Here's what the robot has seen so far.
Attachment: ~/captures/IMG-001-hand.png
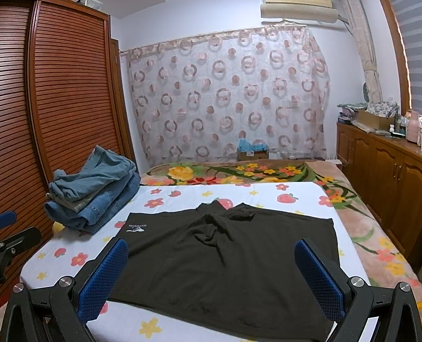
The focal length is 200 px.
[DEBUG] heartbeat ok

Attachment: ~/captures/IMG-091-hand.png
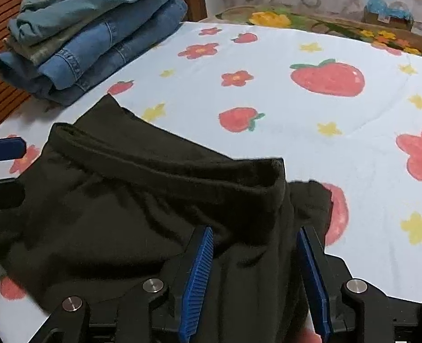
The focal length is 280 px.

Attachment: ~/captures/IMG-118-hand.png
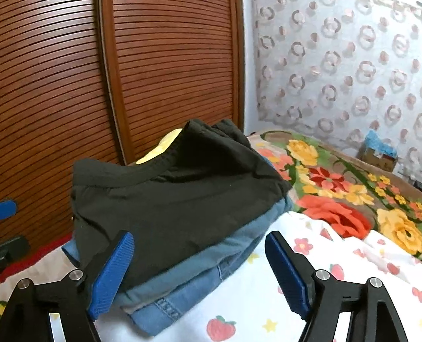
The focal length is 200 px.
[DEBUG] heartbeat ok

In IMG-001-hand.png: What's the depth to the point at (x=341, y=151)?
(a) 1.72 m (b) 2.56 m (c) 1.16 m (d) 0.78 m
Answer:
a
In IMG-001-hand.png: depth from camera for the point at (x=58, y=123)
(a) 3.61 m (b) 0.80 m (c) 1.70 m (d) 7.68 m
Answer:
b
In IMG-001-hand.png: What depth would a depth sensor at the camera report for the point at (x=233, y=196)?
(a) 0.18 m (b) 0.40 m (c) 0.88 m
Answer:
b
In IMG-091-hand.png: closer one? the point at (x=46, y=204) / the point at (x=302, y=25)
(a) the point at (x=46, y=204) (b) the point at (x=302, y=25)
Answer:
a
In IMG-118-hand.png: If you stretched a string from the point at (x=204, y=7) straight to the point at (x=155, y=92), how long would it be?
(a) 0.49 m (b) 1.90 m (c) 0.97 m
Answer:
a
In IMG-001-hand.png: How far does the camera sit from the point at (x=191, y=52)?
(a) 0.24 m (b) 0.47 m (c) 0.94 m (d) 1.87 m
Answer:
d
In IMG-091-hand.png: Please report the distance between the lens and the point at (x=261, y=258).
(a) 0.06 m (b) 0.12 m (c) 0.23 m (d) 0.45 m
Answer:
b
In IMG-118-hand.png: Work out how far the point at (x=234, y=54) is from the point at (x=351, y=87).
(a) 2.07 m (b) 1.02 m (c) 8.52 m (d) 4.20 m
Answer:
b
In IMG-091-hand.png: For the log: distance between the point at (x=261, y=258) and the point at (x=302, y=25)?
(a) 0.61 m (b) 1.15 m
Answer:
b
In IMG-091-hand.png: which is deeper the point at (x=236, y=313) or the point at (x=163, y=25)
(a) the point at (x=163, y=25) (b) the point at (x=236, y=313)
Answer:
a
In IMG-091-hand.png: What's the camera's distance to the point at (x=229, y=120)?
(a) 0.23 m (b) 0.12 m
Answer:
a
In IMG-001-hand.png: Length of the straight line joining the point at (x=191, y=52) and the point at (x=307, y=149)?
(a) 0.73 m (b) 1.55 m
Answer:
b
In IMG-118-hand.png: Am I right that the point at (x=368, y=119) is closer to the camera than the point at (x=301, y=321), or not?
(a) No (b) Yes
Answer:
a
